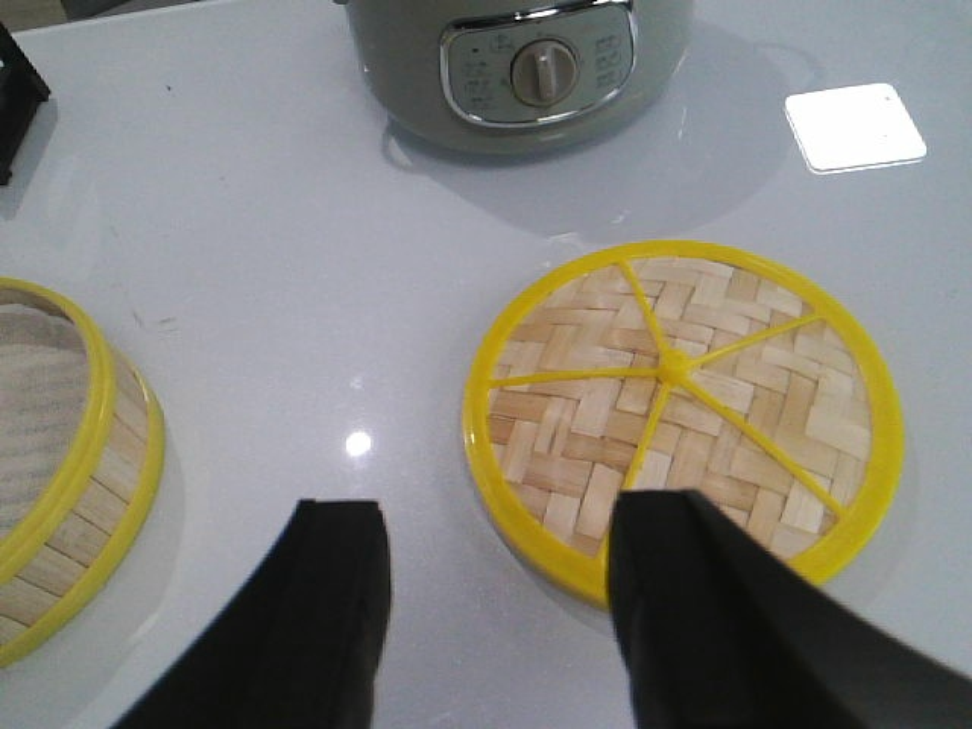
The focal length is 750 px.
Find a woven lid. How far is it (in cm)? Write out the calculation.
Position in the image: (682, 410)
Endpoints: (465, 438), (899, 396)
Size in pixels = sqrt((899 - 465)**2 + (438 - 396)**2) = 436 px
Physical size ~ 21.9 cm
Distance = focal length * physical size / size in pixels = 750 * 21.9 / 436 = 37.7 cm
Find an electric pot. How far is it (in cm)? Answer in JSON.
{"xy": [518, 69], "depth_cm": 45.0}
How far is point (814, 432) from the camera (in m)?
0.362
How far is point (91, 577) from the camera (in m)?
0.383
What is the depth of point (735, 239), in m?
0.475
